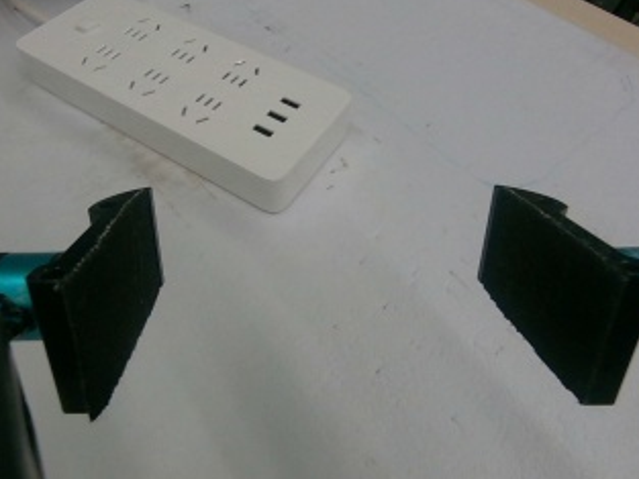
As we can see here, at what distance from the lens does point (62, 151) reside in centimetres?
26.8

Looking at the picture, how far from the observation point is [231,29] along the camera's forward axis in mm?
350

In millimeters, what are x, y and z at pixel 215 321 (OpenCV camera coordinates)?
(-52, 40, 217)

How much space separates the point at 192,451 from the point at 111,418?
3.9 cm

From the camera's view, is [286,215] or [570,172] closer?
[286,215]

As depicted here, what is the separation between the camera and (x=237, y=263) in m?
0.235

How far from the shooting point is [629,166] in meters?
0.298

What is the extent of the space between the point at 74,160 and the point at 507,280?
0.851 ft

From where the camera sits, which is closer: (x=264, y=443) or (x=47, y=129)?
(x=264, y=443)

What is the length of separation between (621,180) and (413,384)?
0.644 feet

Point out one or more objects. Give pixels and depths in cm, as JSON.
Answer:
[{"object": "power strip", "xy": [180, 90], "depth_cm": 26.3}]

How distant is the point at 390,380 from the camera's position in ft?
0.685

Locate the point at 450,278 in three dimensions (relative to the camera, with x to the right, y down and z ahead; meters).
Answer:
(0.069, 0.021, 0.241)

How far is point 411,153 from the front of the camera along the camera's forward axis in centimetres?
28.9

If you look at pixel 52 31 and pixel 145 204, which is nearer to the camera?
pixel 145 204

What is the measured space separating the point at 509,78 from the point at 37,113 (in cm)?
33.7

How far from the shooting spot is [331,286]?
0.232 m

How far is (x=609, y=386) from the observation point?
8.3 centimetres
